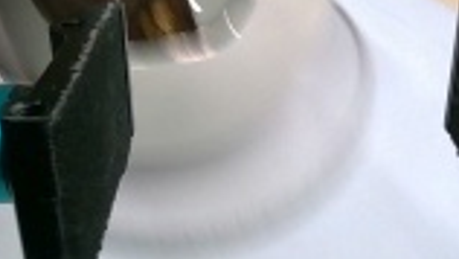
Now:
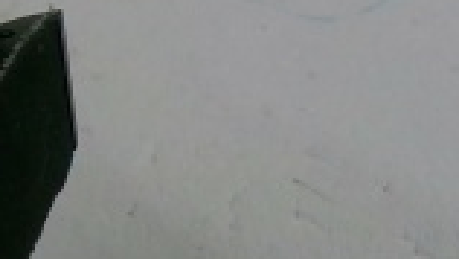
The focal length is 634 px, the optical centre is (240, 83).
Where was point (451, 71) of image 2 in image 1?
out of view
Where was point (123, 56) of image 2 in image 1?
out of view
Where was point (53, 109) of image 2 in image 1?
on the gripper
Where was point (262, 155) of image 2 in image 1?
out of view
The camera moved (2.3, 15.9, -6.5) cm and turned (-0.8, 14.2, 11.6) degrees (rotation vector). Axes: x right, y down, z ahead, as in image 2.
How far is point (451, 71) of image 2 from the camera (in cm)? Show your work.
In image 1: out of view, so can't triangulate
Depth by eye ≈ 21.3 cm
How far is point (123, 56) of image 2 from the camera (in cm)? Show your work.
In image 1: out of view, so can't triangulate
Depth by eye ≈ 21.7 cm
